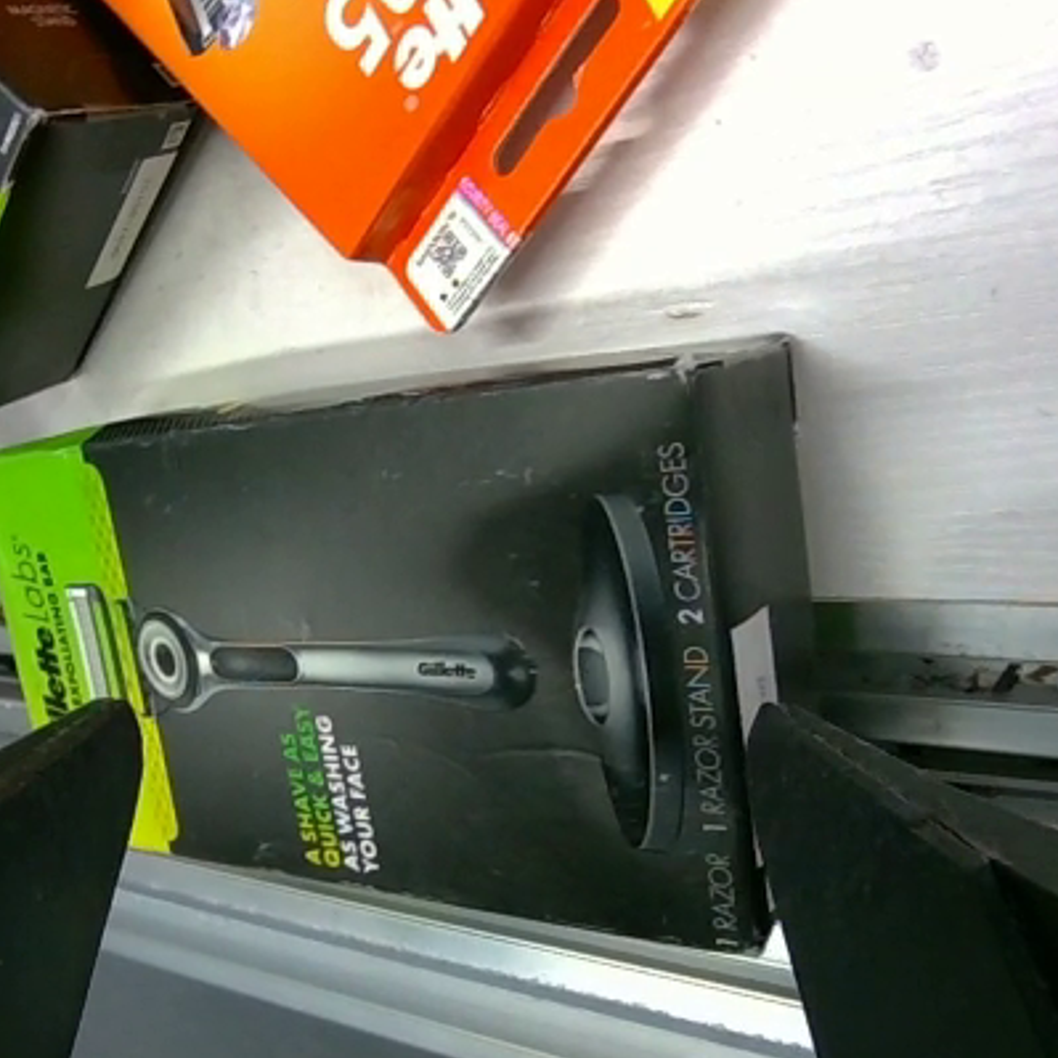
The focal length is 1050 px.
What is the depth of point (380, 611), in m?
0.19
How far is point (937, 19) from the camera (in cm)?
16.8
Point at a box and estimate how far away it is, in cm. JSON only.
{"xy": [417, 637], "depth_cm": 18.6}
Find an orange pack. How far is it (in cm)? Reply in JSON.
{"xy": [425, 94], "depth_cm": 19.2}
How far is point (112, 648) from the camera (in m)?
0.23
